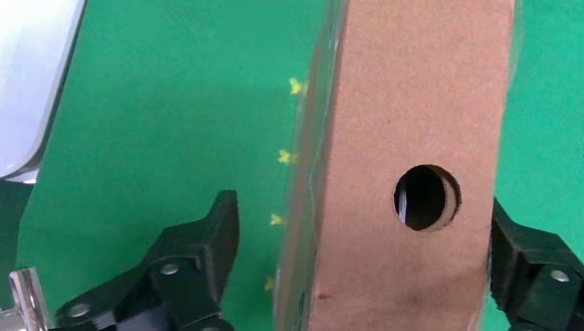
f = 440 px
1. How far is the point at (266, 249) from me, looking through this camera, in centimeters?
37.4
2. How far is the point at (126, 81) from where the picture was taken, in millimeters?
383
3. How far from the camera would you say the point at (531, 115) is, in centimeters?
39.0
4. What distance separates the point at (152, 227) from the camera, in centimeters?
37.5
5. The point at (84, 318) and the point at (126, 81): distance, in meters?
0.320
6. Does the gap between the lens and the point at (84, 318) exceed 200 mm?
no
